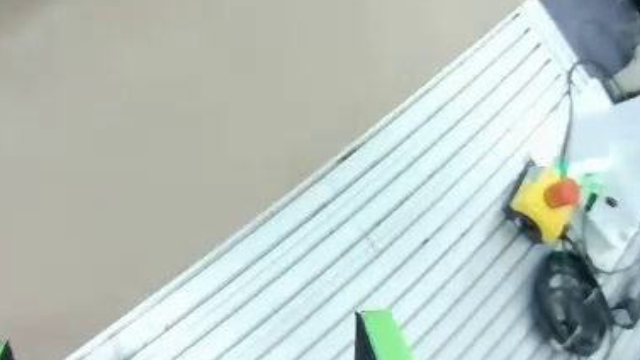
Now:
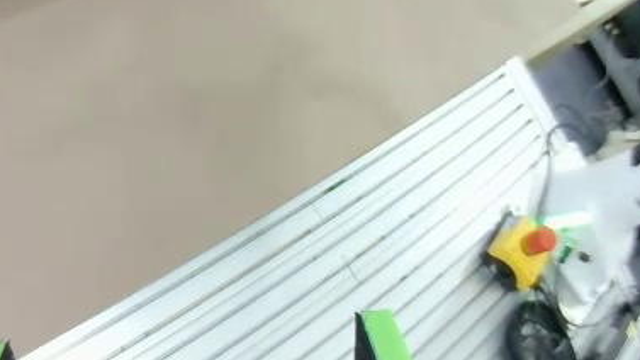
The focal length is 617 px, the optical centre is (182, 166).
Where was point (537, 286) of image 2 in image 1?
[563, 236]
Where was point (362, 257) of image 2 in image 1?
[380, 225]
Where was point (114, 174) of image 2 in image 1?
[110, 188]
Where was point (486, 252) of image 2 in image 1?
[509, 206]
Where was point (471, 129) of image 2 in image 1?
[486, 77]
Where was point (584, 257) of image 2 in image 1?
[612, 201]
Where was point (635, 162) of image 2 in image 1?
out of view
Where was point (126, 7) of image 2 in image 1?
[105, 10]
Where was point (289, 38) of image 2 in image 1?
[280, 17]
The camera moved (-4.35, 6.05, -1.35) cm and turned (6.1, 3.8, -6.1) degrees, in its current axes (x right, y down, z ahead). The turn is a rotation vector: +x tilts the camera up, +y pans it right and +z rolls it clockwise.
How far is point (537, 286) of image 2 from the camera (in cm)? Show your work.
In image 1: (563, 236)
Lens distortion: too large to triangulate
Depth by eye ≈ 80.5 cm
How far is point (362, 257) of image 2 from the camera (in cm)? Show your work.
In image 1: (380, 225)
Lens distortion: too large to triangulate
Depth by eye ≈ 75.0 cm
